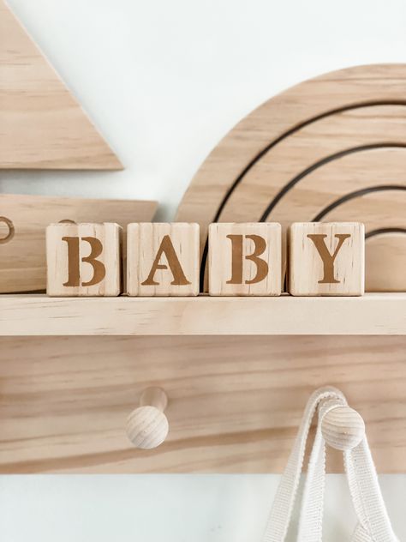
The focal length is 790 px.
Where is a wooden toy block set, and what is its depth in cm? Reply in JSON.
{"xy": [226, 261], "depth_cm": 42.8}
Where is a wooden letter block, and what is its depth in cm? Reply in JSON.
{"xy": [326, 259], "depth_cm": 42.6}
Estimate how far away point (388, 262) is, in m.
0.483
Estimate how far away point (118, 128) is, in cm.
50.3
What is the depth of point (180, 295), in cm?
43.0
